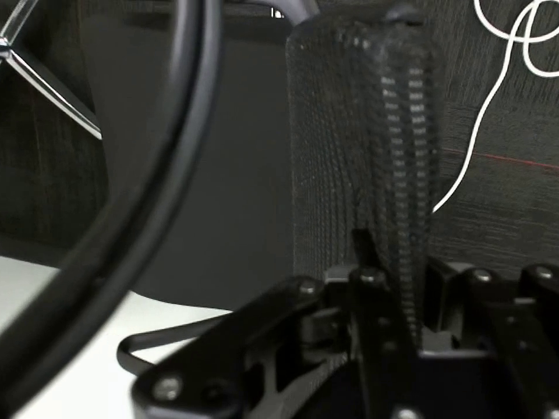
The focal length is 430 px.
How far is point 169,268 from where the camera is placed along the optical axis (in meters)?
0.767

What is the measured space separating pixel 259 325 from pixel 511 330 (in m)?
0.057

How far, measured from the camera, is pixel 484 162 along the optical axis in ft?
3.354

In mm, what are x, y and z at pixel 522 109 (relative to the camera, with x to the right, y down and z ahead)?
(554, -228, 954)

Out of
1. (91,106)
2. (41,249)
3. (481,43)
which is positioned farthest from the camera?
(41,249)

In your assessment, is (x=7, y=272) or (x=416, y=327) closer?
(x=416, y=327)

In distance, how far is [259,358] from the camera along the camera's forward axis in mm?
99

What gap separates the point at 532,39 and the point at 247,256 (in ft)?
2.499

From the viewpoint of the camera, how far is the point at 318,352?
0.405 ft

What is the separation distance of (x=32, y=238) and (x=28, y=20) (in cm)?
70.0

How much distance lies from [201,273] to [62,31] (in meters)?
0.823

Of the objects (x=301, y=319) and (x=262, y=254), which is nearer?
(x=301, y=319)

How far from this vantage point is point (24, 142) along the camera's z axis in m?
1.309

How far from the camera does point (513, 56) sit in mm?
916

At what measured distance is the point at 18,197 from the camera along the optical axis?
139.9 cm

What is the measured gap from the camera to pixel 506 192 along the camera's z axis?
1.039m

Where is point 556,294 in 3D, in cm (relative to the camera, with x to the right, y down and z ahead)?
(7.4, 2.3, 11.0)

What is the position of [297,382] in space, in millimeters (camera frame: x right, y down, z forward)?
(5, 47, 117)

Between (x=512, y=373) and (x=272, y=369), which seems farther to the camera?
(x=272, y=369)

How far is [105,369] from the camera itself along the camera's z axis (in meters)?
0.868

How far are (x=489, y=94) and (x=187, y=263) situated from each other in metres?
0.761

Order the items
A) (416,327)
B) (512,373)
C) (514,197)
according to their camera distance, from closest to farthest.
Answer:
1. (512,373)
2. (416,327)
3. (514,197)

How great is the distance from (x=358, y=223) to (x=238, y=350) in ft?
0.245
